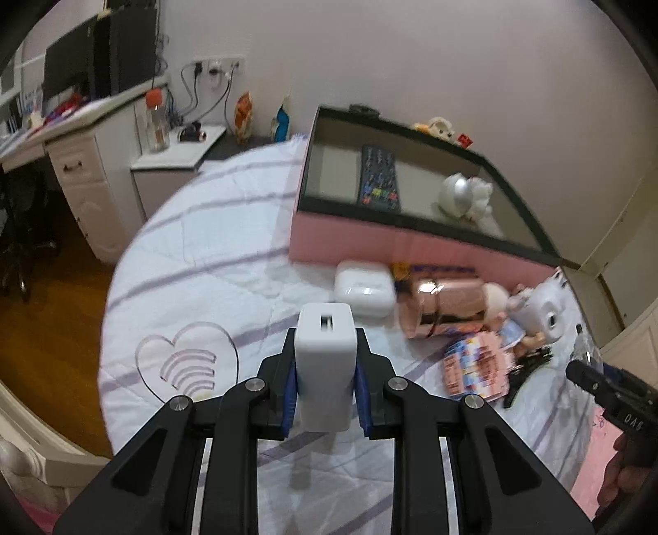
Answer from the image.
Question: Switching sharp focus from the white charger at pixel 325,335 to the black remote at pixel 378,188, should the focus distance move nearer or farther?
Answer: farther

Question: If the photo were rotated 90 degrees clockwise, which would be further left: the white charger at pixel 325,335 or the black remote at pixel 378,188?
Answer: the white charger

